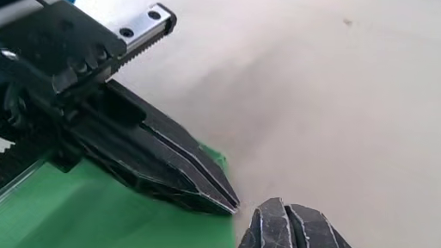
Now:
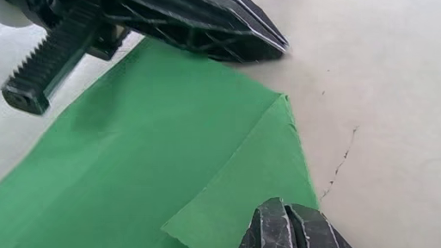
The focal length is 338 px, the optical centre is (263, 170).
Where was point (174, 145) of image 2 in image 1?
hidden
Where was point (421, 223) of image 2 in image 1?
out of view
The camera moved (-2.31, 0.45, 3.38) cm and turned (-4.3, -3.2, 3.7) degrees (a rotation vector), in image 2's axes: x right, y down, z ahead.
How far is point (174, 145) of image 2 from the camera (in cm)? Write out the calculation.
Match in image 1: hidden, so can't triangulate
Depth ≈ 13.0 cm
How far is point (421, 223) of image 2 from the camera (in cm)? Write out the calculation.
Match in image 1: out of view, so can't triangulate
Depth ≈ 9.9 cm
